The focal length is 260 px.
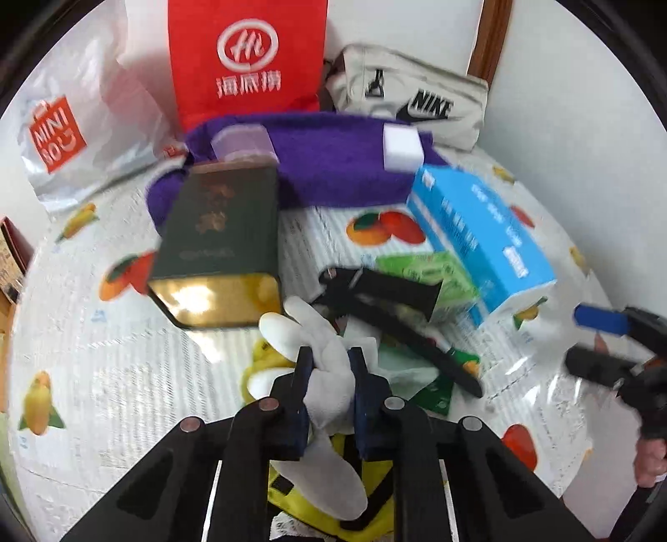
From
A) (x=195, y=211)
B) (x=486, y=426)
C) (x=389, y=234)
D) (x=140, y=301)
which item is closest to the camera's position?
(x=486, y=426)

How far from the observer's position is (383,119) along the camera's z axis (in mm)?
358

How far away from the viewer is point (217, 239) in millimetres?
132

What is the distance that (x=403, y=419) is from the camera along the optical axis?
7.0cm

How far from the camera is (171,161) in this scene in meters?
0.289

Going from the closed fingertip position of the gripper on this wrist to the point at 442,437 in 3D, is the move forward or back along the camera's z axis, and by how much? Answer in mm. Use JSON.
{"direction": "back", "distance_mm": 65}

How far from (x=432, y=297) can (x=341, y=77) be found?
0.427 m

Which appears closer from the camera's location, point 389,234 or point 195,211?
point 195,211

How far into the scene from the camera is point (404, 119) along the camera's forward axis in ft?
1.198

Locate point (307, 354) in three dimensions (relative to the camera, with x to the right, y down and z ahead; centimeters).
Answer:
(-1.0, 2.8, 11.0)

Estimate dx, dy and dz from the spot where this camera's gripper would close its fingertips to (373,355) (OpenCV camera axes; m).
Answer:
(0.024, 0.000, 0.001)

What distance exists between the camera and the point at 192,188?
157 millimetres

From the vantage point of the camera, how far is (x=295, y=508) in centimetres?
9.5

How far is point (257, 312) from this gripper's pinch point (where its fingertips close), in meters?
0.057

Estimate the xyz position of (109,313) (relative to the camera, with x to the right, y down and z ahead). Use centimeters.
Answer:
(-18.9, 2.0, 16.0)

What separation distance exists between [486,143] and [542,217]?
1.234ft

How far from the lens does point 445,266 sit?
0.187 metres

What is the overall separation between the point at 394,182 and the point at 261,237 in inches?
6.65

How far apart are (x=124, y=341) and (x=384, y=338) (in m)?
0.197

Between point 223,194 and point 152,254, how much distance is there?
108 mm

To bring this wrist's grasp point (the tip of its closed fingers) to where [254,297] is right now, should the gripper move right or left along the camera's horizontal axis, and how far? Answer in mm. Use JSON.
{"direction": "left", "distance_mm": 43}

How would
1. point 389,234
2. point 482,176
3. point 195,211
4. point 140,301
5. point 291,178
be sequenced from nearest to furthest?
point 195,211, point 140,301, point 291,178, point 389,234, point 482,176

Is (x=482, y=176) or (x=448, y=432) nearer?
(x=448, y=432)

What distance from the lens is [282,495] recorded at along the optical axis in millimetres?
99

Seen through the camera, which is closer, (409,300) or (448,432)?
(448,432)

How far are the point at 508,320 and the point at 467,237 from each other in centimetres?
9.4

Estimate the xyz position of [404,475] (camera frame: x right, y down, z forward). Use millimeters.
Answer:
(19, 46, 49)
